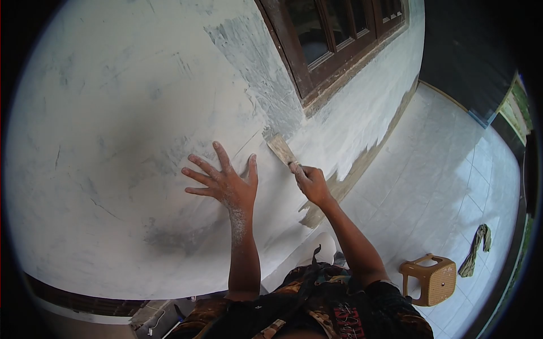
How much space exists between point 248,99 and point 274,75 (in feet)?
0.236

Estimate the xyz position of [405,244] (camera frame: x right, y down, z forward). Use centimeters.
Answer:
(110.5, 58.4, 102.5)

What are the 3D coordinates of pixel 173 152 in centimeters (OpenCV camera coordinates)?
(-16.3, -3.5, 25.5)

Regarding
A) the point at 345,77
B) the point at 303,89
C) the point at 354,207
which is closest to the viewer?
the point at 303,89

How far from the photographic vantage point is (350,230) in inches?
14.44

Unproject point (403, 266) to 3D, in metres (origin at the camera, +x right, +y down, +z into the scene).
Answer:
(1.049, 0.731, 0.924)

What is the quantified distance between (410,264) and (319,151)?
121.1 centimetres

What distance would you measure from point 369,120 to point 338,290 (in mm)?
800

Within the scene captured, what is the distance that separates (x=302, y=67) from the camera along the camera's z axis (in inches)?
13.99

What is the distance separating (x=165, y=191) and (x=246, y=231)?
0.189m

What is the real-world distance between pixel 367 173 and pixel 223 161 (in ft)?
4.878

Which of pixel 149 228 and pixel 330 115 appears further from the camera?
pixel 330 115

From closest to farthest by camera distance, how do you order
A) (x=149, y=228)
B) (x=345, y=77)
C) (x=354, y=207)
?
(x=149, y=228)
(x=345, y=77)
(x=354, y=207)

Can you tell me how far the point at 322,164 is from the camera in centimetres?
67.3

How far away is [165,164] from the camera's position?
25.7 cm

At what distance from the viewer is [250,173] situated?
371 millimetres

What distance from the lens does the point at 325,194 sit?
1.313ft

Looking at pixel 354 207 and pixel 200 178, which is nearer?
pixel 200 178

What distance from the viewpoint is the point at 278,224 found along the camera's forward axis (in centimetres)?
77.1

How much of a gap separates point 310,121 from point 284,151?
0.122 m

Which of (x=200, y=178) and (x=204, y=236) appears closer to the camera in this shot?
(x=200, y=178)

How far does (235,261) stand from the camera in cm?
37.0

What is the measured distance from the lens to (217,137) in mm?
301
